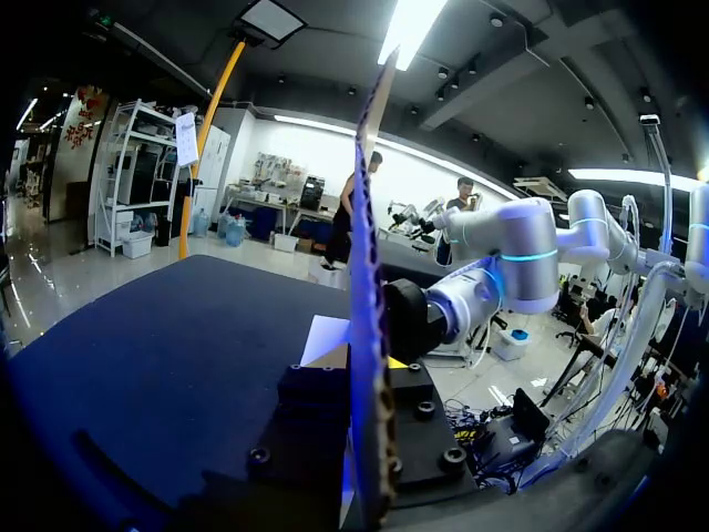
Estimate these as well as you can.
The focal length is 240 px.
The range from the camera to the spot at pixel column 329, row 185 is 464 cm.
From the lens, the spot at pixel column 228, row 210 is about 420 cm away.
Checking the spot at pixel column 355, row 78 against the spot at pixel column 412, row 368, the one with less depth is the spot at pixel column 412, row 368.
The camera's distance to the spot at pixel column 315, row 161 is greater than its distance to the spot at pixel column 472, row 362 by 274 cm.
